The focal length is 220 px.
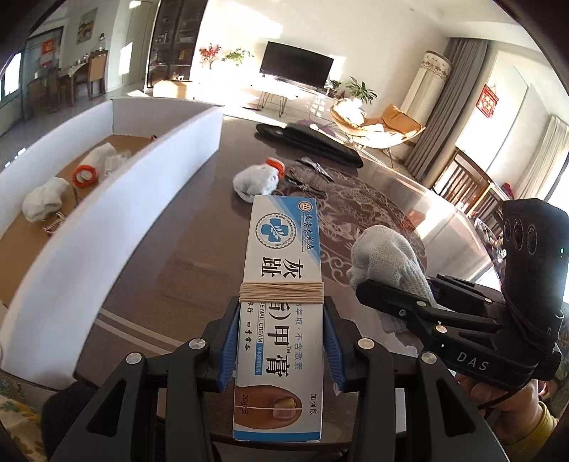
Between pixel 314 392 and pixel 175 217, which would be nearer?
pixel 314 392

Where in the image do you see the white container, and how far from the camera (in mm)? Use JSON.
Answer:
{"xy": [117, 199], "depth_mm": 164}

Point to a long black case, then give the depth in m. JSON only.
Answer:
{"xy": [320, 141], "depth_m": 0.522}

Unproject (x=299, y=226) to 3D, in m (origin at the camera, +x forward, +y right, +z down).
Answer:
(0.130, 0.012, -0.012)

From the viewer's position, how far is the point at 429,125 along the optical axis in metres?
1.913

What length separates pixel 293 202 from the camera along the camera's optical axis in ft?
0.456

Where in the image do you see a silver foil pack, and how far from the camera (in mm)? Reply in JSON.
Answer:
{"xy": [309, 174], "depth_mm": 367}

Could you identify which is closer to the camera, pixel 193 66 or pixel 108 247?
pixel 108 247

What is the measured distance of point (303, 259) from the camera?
0.393 feet

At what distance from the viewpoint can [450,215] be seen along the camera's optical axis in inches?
23.58

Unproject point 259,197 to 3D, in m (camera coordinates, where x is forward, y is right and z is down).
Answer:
(0.140, -0.012, -0.032)

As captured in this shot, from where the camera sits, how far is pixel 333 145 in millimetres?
528

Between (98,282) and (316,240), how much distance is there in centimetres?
20.9

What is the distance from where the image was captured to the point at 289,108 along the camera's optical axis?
7.915ft

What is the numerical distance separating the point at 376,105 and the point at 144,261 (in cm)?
317.5

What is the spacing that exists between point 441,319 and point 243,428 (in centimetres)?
12.0

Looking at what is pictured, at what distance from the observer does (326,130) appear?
7.326 feet

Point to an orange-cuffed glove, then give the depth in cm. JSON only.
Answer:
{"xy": [100, 160], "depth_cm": 26.8}

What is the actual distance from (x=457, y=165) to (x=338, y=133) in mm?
1465

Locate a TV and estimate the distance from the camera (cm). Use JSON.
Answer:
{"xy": [297, 67], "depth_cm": 212.3}

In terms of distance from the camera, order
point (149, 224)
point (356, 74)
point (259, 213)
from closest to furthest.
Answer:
point (259, 213), point (149, 224), point (356, 74)

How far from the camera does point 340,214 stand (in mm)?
381
